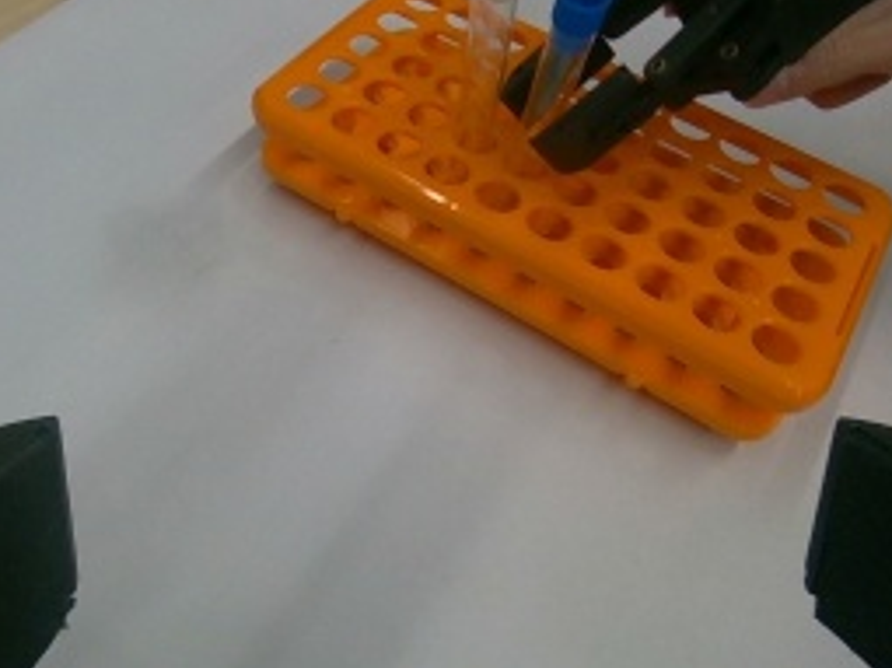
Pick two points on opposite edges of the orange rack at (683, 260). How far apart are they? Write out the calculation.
Real span ≈ 23.8 cm
Edges: (296, 60), (847, 335)
Apparent span = √((847 - 296)² + (335 - 60)²) = 616 px
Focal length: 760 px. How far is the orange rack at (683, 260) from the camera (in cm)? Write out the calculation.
Distance = focal length × real span / apparent span = 760 × 23.8 / 616 = 29.4 cm
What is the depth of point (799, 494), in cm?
28.7
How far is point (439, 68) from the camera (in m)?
0.325
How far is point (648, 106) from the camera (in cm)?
25.4
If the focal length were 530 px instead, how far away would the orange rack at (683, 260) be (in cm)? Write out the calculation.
Distance = focal length × real span / apparent span = 530 × 23.8 / 616 = 20.5 cm
